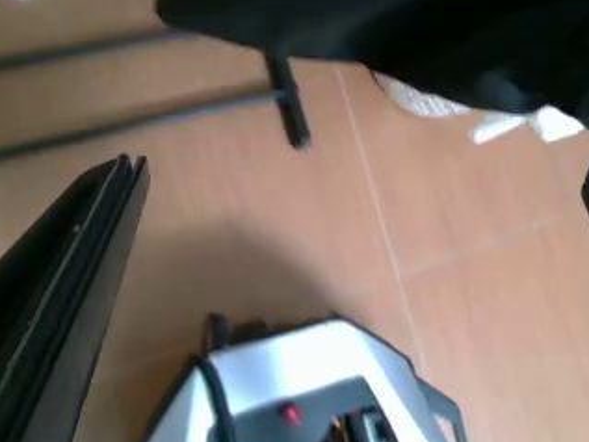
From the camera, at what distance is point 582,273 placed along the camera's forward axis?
1.489 m

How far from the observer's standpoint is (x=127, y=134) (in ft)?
3.933

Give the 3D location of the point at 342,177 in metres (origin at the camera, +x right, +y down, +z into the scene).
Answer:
(0.105, -0.097, 1.324)

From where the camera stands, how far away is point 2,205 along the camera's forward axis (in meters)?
1.124

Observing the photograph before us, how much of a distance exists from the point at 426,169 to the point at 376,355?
1.720 feet

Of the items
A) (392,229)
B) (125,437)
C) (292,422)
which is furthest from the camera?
(392,229)

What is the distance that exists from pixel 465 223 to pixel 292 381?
635mm

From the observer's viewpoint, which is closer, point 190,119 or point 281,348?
point 281,348

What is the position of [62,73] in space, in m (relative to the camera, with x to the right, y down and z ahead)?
(-0.449, -0.287, 1.175)

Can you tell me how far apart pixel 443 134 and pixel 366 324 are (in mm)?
480

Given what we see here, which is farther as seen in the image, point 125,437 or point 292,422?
point 125,437

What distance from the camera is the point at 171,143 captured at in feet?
4.009

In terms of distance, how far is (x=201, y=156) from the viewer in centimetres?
123.7

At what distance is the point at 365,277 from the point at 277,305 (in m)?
0.204

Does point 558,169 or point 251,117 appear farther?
point 558,169

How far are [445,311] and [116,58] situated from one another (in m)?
0.886

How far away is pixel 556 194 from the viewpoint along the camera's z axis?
1.491 meters

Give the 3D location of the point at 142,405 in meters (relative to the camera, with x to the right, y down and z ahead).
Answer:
(-0.285, 0.345, 1.156)

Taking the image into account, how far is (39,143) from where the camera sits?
1145 millimetres

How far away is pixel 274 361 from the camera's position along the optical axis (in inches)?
38.31

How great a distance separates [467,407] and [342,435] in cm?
39.4

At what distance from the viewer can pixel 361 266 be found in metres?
1.315

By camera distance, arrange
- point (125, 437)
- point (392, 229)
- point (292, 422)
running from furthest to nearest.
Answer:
point (392, 229) → point (125, 437) → point (292, 422)
